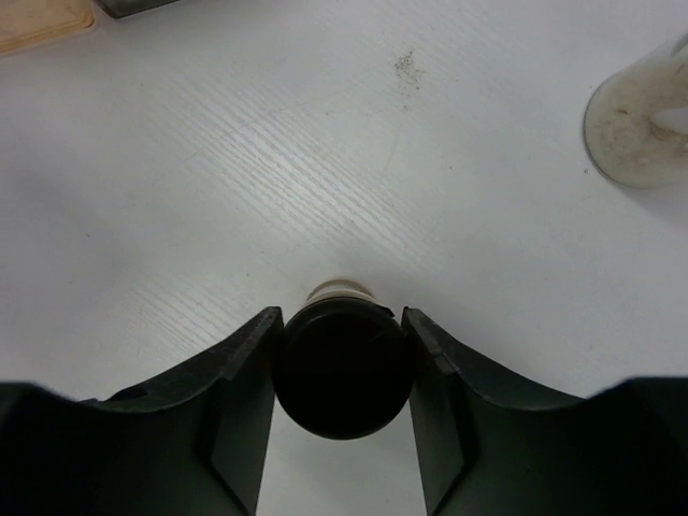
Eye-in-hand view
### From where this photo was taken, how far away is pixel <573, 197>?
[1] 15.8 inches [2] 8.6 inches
2

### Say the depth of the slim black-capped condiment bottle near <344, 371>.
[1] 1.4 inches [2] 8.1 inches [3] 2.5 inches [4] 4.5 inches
4

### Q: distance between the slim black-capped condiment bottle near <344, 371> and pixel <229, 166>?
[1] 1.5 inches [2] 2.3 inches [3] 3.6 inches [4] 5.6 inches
4

